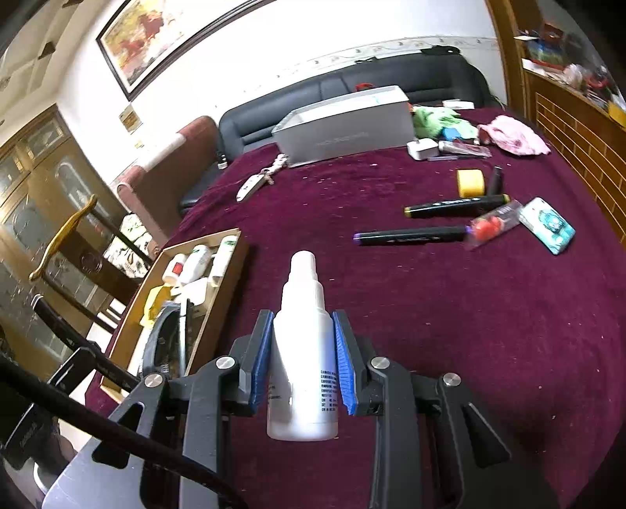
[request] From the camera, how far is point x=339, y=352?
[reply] Around 9.4 centimeters.
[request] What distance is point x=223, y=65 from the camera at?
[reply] Around 129.5 centimeters.
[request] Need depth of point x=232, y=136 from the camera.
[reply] Around 148.9 centimeters.
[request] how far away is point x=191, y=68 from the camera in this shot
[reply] Around 131.5 centimeters.
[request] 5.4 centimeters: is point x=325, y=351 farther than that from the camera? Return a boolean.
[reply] True
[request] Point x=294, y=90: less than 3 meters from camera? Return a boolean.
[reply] True
